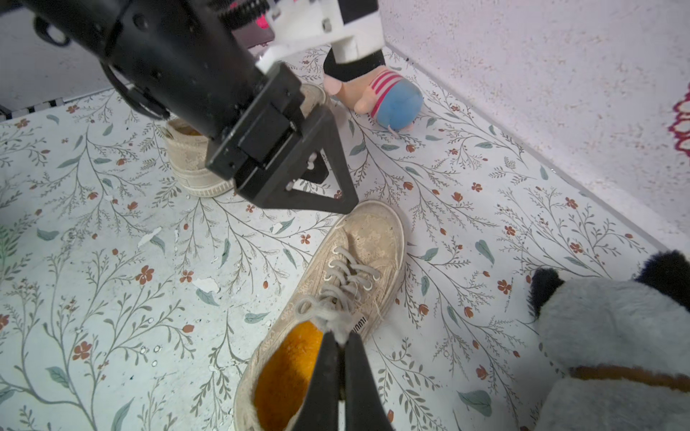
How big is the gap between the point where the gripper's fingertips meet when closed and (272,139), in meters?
0.103

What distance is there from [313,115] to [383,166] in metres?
0.255

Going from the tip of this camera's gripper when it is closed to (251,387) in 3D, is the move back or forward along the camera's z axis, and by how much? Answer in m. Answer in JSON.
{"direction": "forward", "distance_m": 0.048}

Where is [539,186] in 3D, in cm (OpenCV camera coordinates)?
(31.6, -3.6, 38.4)

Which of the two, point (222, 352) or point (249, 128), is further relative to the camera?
point (222, 352)

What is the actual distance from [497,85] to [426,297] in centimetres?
41.2

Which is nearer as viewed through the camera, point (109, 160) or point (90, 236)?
point (90, 236)

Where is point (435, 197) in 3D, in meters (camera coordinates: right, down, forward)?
(0.139, -0.019, 0.360)

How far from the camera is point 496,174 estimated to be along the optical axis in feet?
1.283

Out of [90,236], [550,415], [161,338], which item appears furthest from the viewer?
[90,236]

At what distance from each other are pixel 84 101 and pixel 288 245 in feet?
1.419

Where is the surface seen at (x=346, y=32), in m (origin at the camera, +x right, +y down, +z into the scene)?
(0.003, -0.105, 0.152)

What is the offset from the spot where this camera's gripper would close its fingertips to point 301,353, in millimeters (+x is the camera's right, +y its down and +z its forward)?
(-28, 39, 66)

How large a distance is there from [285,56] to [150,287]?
279mm

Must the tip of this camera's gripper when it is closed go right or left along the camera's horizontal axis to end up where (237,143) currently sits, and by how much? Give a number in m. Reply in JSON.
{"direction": "left", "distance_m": 0.056}

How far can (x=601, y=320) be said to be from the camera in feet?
0.699

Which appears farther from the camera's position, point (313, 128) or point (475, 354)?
point (475, 354)

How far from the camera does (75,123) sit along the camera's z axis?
0.379 meters

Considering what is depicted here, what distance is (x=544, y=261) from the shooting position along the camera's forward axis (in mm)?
321

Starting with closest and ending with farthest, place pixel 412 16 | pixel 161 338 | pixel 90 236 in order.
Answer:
1. pixel 161 338
2. pixel 90 236
3. pixel 412 16

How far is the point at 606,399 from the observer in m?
0.180

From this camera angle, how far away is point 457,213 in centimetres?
34.8

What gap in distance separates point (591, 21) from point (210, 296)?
1.963ft

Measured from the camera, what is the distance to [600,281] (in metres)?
0.238

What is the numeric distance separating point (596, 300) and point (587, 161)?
297mm

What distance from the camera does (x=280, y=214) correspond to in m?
0.327

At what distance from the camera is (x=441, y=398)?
0.240 m
